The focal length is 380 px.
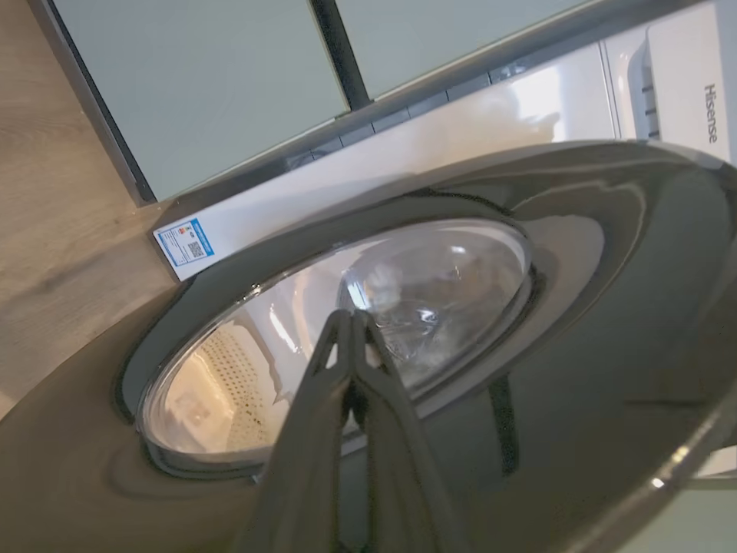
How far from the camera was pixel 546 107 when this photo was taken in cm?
36.9

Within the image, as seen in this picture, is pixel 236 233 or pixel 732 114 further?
pixel 236 233

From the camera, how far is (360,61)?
40.7 centimetres

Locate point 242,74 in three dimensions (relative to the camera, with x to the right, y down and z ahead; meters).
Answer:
(-0.158, -0.254, 0.458)

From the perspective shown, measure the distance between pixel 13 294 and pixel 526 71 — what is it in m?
0.693

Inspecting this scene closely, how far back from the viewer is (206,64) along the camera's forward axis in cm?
46.7

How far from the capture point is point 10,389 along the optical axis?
46.0 cm

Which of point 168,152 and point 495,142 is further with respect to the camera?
point 168,152

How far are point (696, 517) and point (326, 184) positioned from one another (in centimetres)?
69.9

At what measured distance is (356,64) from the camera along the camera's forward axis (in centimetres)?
41.1

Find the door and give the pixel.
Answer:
(592, 307)

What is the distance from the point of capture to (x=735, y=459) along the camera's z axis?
0.484 meters

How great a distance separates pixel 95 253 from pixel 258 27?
443 millimetres

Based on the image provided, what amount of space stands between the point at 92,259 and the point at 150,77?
302mm

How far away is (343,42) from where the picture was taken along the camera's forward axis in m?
0.402

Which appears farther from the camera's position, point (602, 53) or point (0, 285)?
point (0, 285)

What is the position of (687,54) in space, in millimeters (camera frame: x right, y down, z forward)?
(278, -194, 319)

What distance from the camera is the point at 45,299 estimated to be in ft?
1.694
